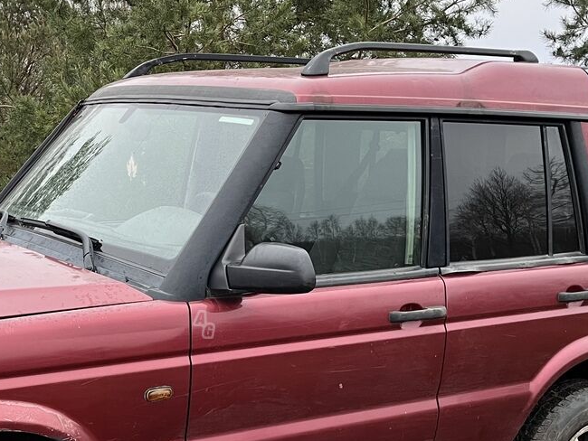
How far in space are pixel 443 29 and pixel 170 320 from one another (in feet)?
27.6

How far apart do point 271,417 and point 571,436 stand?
1.64m

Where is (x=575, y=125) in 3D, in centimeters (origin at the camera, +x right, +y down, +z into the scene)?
(121, -40, 407)

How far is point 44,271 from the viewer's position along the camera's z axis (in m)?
2.93

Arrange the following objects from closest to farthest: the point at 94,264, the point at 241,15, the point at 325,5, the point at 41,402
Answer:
the point at 41,402 → the point at 94,264 → the point at 241,15 → the point at 325,5

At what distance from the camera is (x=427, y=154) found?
357 cm

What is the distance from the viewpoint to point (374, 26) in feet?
32.3

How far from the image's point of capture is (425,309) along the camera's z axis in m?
3.42

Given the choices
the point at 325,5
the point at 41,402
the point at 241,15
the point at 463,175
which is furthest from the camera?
the point at 325,5

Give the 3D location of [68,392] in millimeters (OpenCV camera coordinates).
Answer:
(-674, 513, 2579)

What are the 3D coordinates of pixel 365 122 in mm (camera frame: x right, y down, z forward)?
(259, -356, 3415)

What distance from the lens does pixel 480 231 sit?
12.2ft

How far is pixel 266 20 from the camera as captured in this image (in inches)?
355

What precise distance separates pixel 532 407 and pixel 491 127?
3.92 feet

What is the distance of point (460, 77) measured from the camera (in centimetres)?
370

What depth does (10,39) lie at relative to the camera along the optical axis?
529 inches

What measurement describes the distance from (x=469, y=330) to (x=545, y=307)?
454mm

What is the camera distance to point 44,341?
2541 millimetres

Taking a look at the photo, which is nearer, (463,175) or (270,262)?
(270,262)

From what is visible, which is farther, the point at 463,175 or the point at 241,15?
the point at 241,15

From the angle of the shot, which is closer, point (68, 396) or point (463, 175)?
point (68, 396)

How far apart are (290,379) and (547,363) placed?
53.4 inches

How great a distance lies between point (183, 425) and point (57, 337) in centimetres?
54
